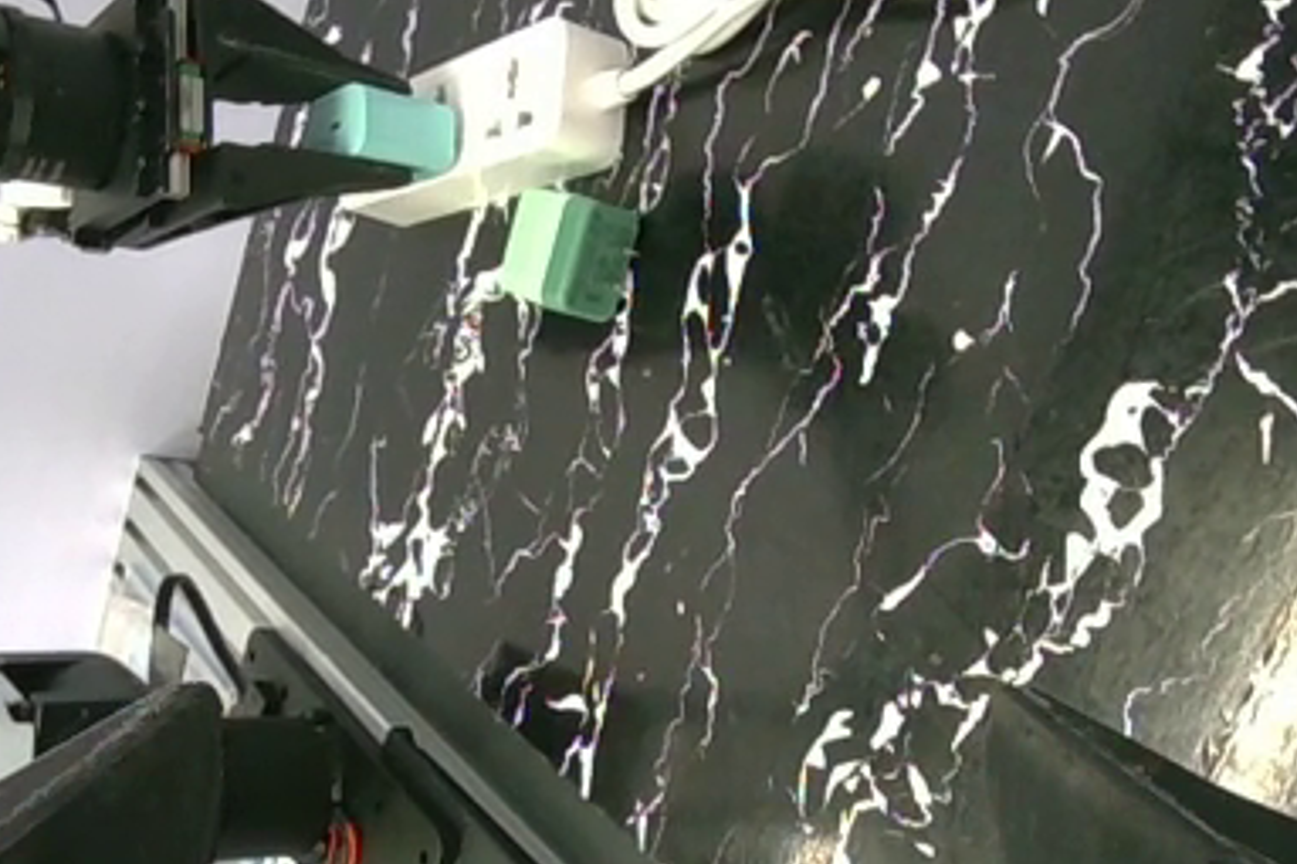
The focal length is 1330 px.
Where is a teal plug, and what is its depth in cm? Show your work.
Location: (364, 123)
Opposite edges: (312, 108), (459, 147)
Size in the image = √((459 − 312)² + (147 − 108)²) = 152 px
Actual size ≈ 5.7 cm
Distance from the camera = focal length × actual size / size in the image = 1330 × 5.7 / 152 = 49.9 cm
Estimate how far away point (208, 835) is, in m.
0.15
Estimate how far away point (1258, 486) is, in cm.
30.7
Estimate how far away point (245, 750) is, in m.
0.56
